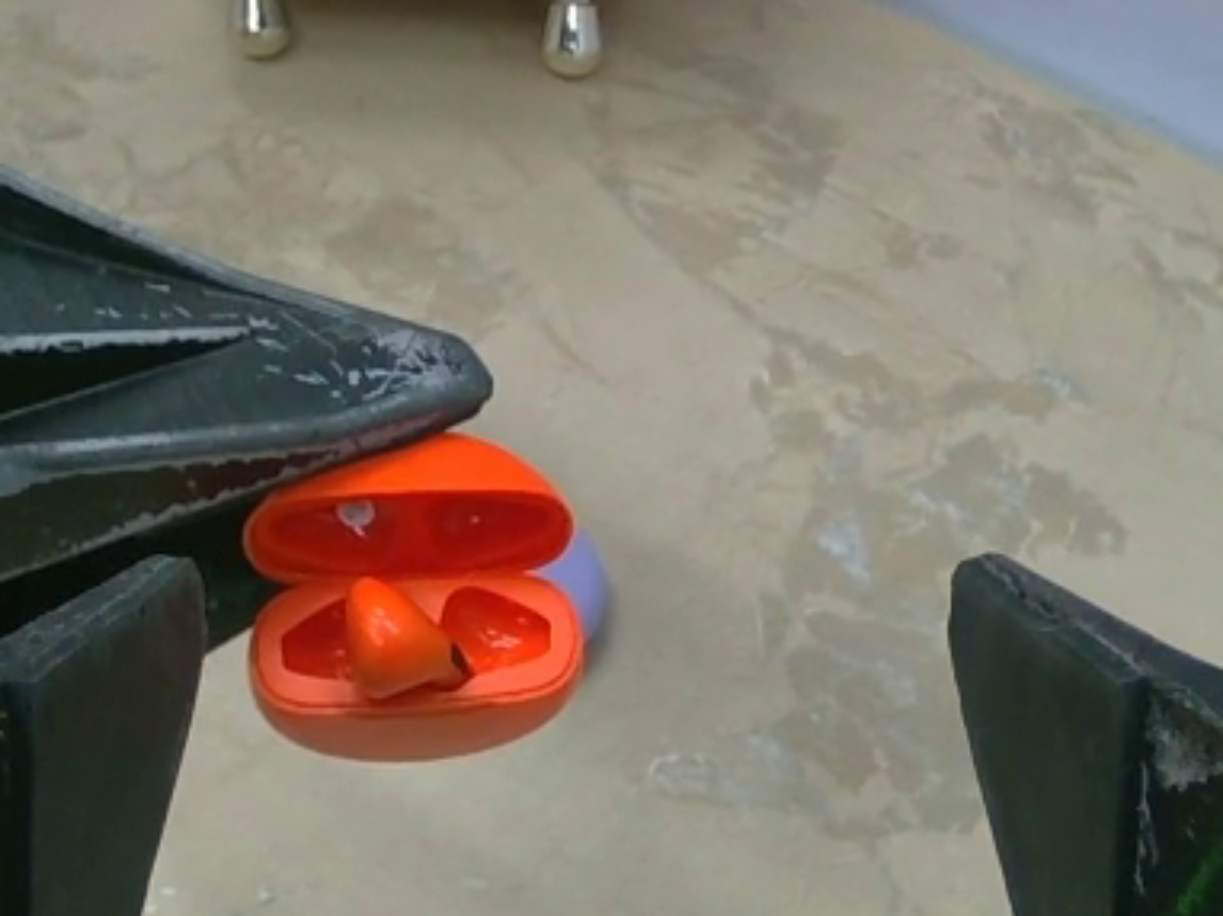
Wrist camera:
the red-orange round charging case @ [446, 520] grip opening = 4.3 cm
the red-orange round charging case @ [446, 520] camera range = 18.5 cm
